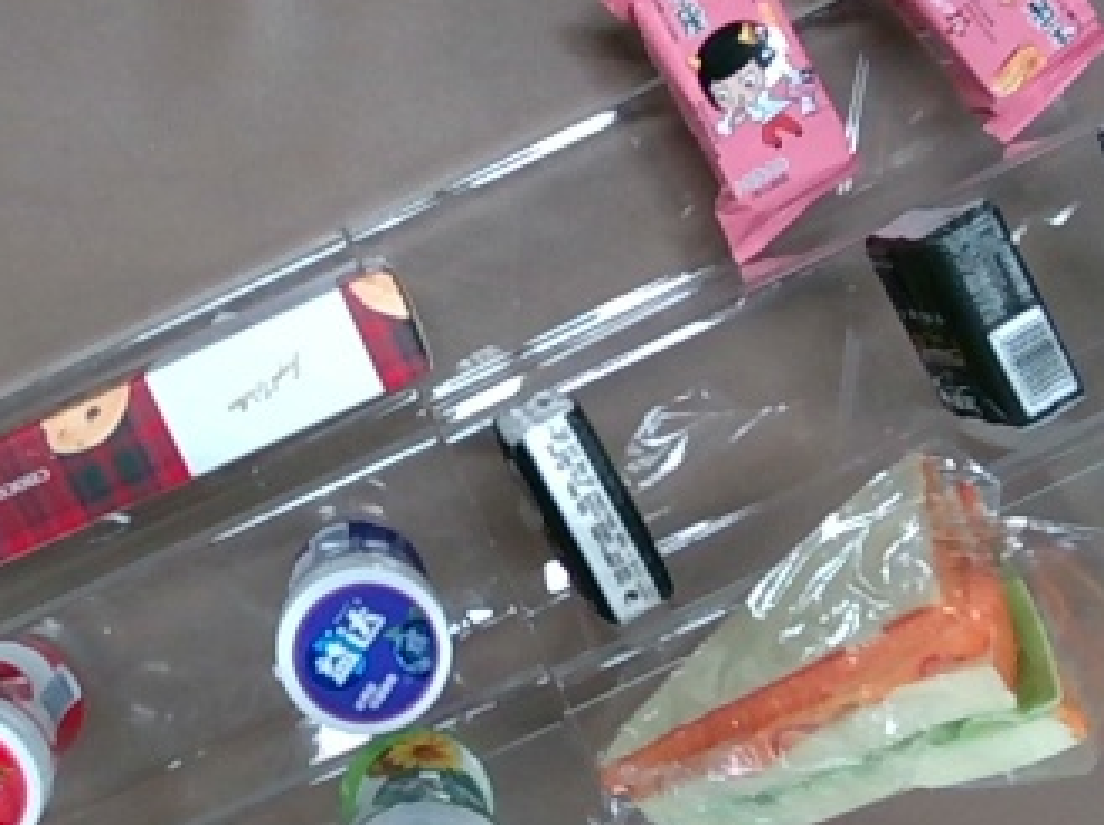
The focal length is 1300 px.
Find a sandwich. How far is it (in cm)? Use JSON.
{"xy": [887, 665], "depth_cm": 33.5}
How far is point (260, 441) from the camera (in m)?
0.450
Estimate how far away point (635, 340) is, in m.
0.557
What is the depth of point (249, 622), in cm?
55.9
